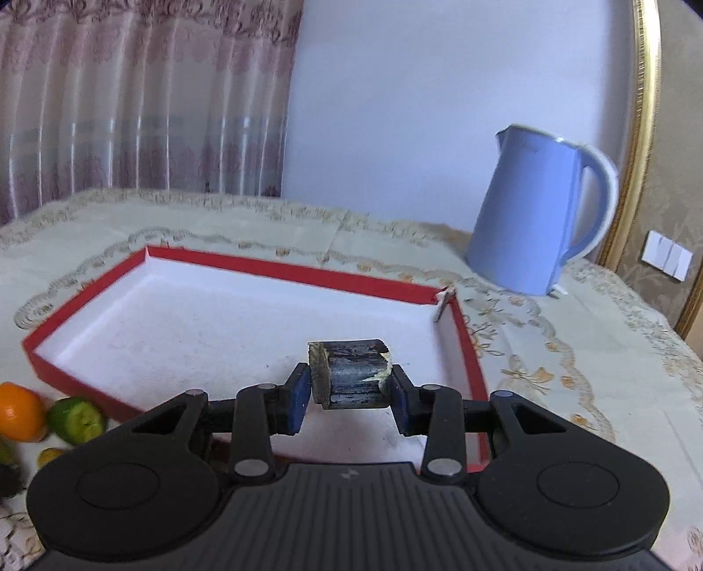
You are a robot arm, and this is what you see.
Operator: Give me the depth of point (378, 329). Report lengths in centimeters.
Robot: ~28.7 centimeters
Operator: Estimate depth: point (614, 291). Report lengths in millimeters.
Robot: ~509 millimeters
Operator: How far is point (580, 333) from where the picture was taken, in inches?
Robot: ~13.4 inches
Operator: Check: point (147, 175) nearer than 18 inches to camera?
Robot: No
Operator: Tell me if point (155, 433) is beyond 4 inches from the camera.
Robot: No
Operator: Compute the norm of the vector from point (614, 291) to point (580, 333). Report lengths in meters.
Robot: ~0.303 meters
